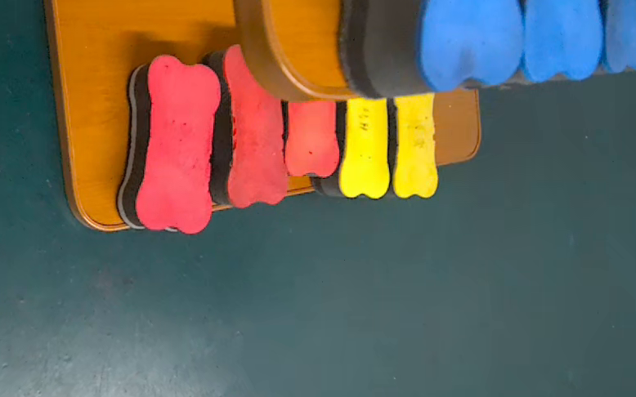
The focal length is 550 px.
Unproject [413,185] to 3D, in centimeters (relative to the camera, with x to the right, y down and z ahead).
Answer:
(4.8, -0.8, 33.8)

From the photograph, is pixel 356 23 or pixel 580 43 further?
pixel 580 43

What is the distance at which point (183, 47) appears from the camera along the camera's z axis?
0.254 meters

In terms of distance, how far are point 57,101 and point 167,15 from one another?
66 mm

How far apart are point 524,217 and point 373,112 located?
21.3 cm

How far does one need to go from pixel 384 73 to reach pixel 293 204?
192mm

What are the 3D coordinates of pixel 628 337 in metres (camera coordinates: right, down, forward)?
(0.262, 0.116, 0.601)

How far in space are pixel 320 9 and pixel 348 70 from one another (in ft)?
0.048

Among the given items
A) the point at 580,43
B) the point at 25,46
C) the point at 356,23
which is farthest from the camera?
the point at 25,46

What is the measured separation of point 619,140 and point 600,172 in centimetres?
4.3

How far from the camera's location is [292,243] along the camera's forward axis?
1.036 ft

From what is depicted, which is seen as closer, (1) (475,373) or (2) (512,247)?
(1) (475,373)

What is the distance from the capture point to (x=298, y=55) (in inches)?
4.95

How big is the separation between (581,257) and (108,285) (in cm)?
42.8

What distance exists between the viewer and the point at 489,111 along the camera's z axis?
44.7 centimetres

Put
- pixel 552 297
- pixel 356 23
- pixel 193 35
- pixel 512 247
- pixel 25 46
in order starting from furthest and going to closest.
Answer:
pixel 552 297, pixel 512 247, pixel 193 35, pixel 25 46, pixel 356 23

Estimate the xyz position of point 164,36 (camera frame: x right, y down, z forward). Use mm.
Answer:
(-71, -72, 247)

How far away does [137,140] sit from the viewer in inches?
9.00

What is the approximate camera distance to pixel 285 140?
27.4 centimetres

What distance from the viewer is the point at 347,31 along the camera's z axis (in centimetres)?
13.2

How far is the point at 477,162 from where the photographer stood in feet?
1.435

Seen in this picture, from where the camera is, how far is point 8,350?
0.205m

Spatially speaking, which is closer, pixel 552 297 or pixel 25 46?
pixel 25 46
